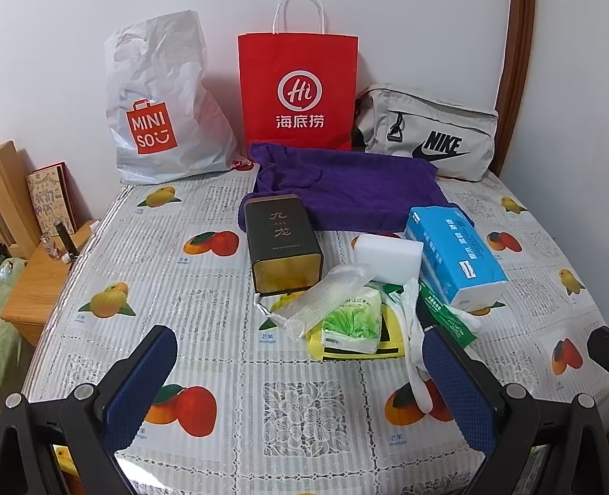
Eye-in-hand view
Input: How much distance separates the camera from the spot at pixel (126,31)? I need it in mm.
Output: 308 millimetres.
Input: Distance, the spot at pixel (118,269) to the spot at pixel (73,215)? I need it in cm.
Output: 53.5 centimetres.
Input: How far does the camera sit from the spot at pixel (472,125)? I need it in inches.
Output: 21.8 inches.
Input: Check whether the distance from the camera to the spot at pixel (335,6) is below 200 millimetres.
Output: Nope.
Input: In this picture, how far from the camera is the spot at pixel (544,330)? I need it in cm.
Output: 30.5 centimetres.
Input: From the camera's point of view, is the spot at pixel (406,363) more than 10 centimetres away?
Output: Yep.
